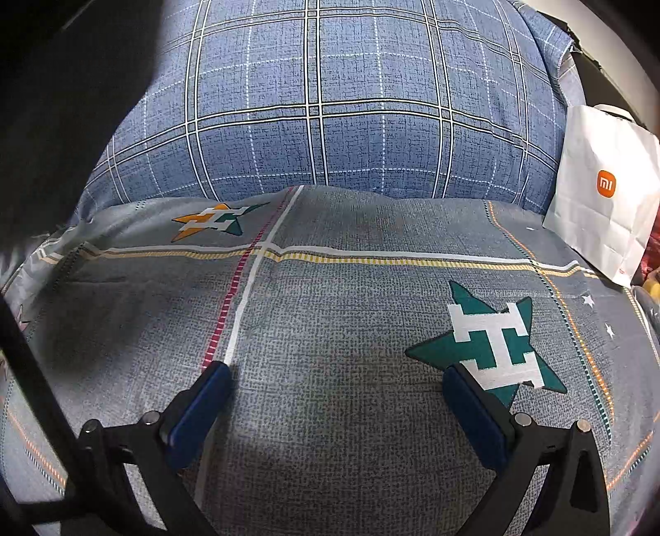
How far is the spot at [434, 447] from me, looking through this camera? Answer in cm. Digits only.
8.8
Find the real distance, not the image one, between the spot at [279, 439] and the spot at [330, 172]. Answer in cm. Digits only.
28.4
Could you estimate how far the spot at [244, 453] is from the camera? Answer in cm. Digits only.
8.6
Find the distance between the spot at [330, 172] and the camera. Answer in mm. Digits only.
287
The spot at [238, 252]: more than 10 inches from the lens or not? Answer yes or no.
no
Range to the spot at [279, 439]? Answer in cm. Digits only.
9.2
